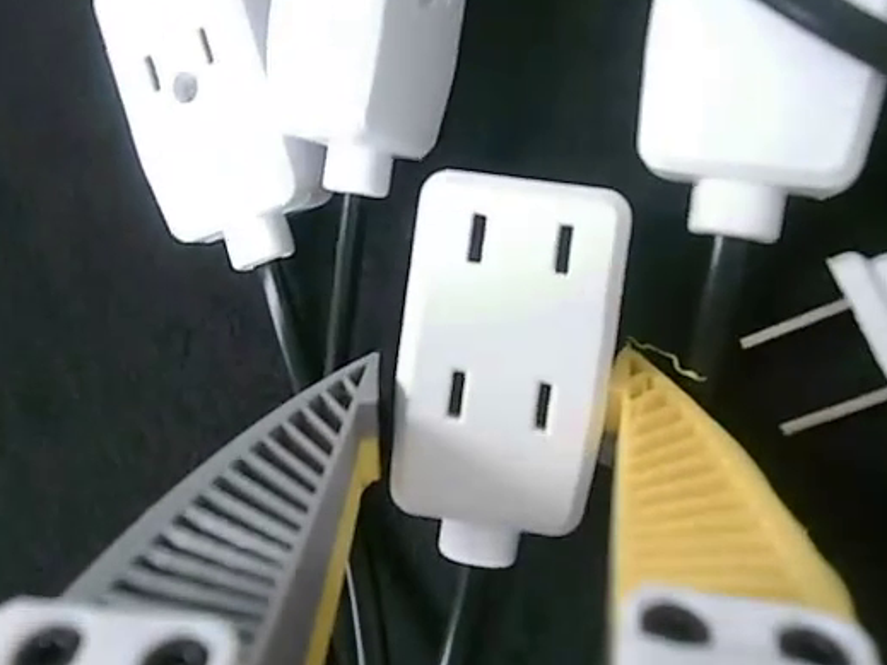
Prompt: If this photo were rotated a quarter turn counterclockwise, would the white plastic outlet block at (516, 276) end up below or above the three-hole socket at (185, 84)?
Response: above

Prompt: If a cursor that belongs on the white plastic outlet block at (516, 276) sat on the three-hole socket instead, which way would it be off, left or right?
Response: left

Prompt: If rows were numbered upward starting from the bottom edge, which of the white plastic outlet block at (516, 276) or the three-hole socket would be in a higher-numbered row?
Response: the three-hole socket

